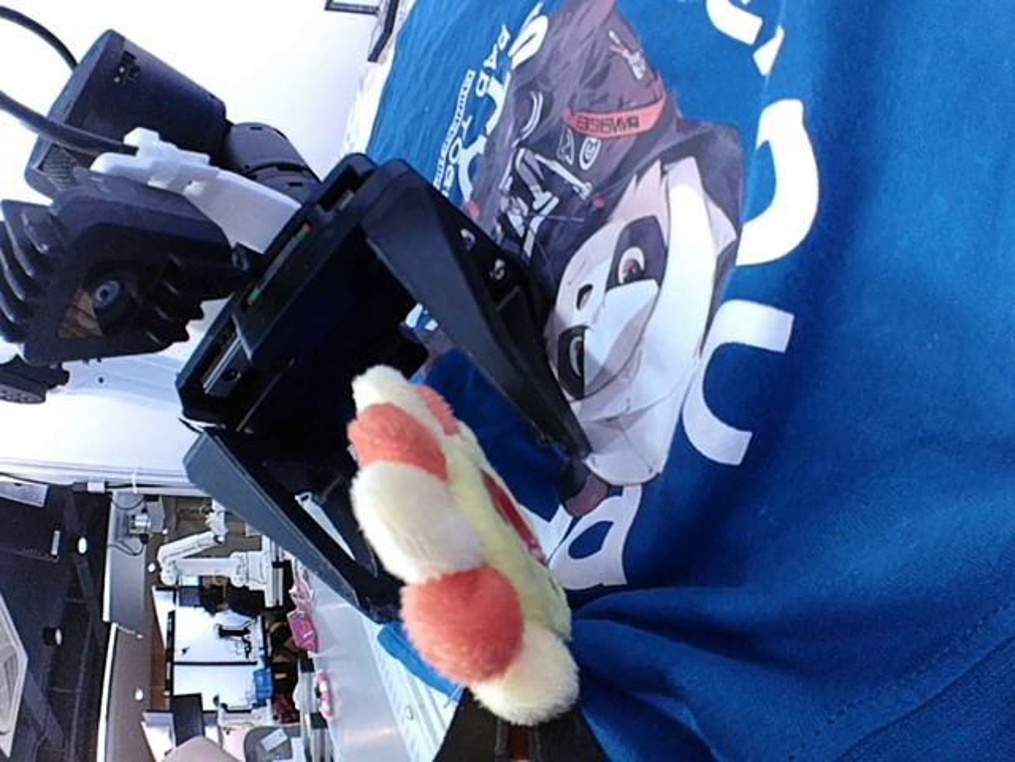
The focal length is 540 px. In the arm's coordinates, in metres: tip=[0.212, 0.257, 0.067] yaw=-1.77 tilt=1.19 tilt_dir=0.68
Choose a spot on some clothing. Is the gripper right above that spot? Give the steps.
Clothing: at (781, 535)
Spot straight below the gripper: (623, 635)
Error right in the picture: about 0.032 m
Error up in the picture: about 0.021 m
Picture right, in the arm's axes = (cos(yaw), sin(yaw)) = (cos(-1.77), sin(-1.77)) = (-0.198, -0.980)
Picture up, in the arm's axes = (-sin(yaw), cos(yaw)) = (0.980, -0.198)
Move = error right * picture right + error up * picture up = 0.032 * (-0.198, -0.980) + 0.021 * (0.980, -0.198) = (0.014, -0.036) m
Target = tip + move = (0.212, 0.257) + (0.014, -0.036) = (0.226, 0.221) m
Distance to move = sqrt(0.014^2 + (-0.036)^2) = 0.039 m
Lined up (within 0.02 m)? 0.039 >= 0.02, so no
